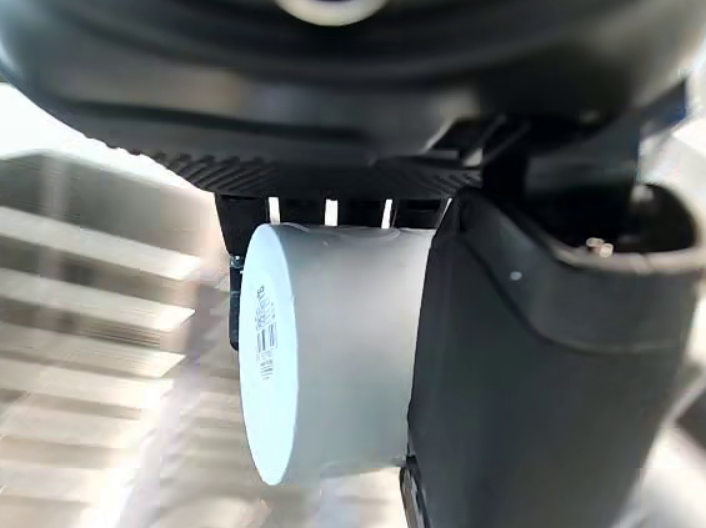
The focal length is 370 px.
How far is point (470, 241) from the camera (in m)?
0.05
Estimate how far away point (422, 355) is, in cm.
6.6
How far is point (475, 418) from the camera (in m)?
0.05
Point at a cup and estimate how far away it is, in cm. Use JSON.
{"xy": [333, 351], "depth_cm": 7.1}
